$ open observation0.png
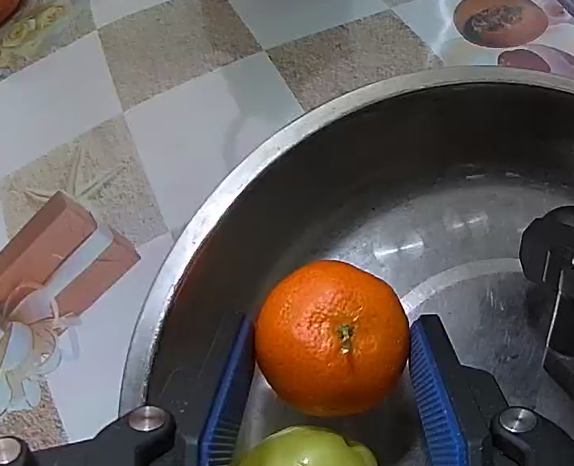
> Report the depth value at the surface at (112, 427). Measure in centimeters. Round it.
8 cm.
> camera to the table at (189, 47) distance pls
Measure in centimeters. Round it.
21 cm.
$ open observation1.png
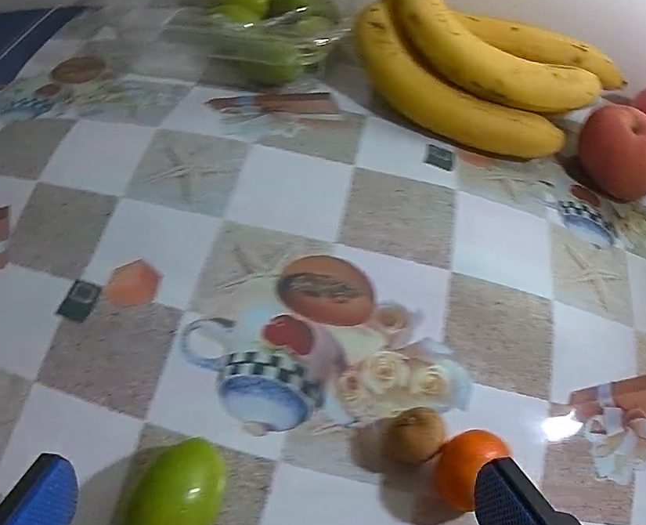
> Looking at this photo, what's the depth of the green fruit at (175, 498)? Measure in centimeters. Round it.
16 cm.
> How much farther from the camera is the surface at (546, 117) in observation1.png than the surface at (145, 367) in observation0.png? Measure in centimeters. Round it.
19 cm.
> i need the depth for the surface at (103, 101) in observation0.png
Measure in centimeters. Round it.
20 cm.
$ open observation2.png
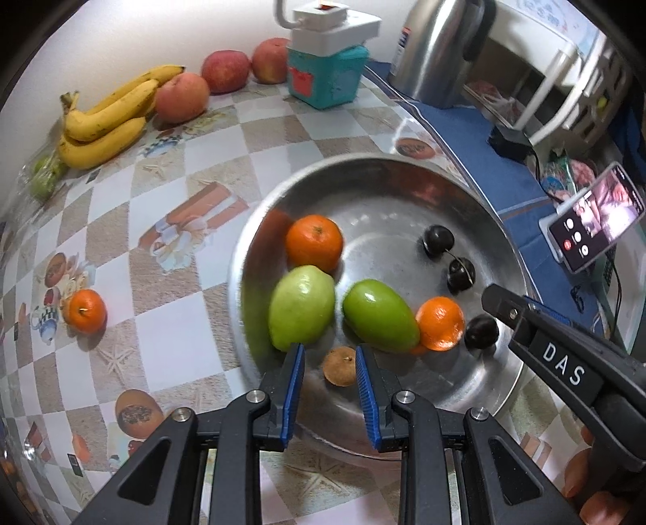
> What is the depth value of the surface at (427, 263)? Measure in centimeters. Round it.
20 cm.
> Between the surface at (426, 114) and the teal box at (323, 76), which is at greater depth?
The surface at (426, 114).
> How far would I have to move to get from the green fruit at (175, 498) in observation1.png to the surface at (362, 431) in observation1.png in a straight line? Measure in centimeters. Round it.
9 cm.
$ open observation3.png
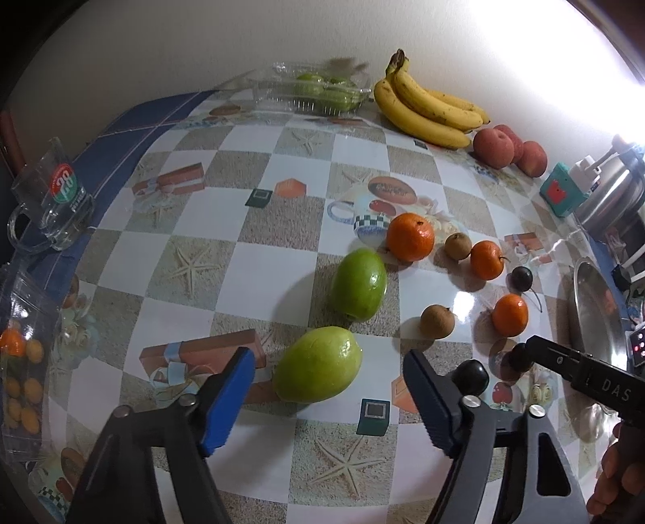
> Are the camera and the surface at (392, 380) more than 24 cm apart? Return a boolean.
False
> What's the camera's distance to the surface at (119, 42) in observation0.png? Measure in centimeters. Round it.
22 cm.
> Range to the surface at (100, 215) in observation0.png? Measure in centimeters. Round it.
18 cm.
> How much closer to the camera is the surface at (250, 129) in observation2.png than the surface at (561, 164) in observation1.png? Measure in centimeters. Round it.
12 cm.
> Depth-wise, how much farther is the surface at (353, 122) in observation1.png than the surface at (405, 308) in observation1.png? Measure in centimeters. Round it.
8 cm.
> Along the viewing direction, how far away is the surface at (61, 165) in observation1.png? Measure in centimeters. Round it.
29 cm.
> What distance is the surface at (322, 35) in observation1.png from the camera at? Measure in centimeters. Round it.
31 cm.
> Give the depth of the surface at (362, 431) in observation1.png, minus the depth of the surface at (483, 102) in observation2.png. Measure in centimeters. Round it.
-13 cm.
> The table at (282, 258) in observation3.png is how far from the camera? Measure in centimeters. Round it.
19 cm.
